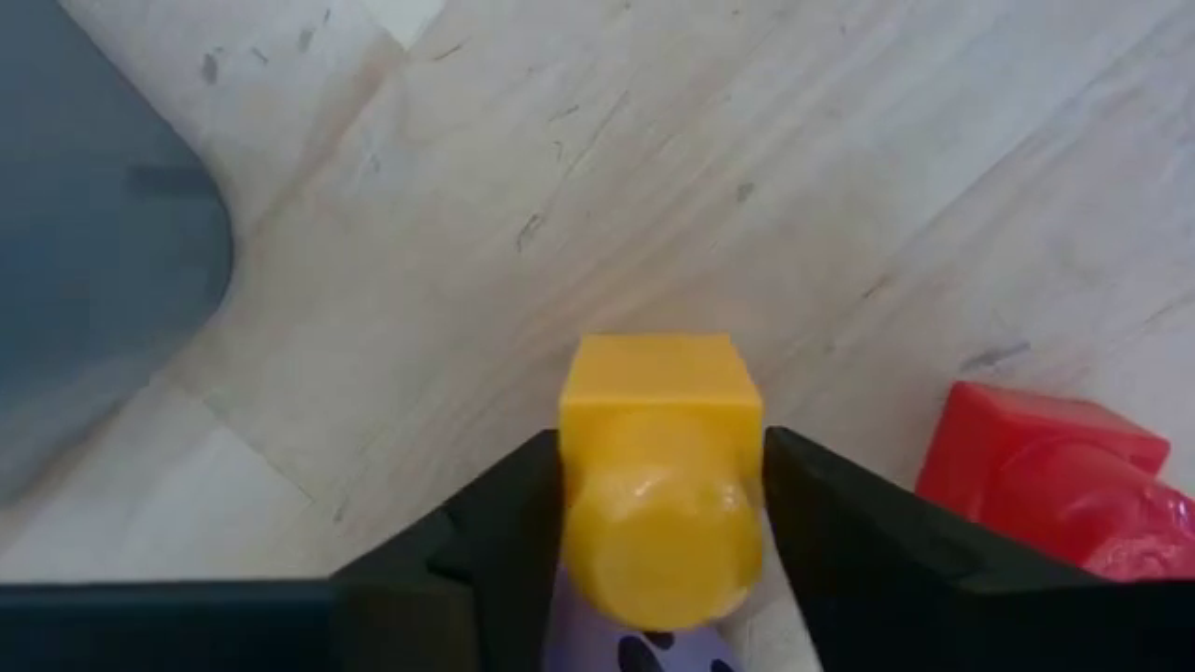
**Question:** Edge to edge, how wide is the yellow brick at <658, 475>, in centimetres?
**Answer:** 3.0cm.

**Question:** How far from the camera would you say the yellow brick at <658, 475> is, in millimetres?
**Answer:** 80mm.

